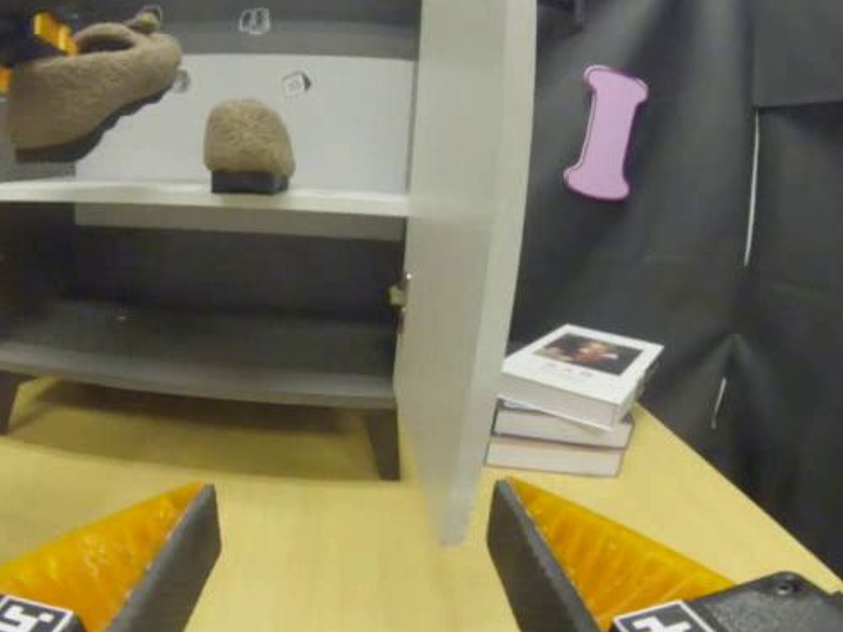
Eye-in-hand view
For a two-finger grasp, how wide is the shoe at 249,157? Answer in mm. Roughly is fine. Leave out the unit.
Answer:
71
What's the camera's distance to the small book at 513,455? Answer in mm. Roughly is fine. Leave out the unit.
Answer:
605
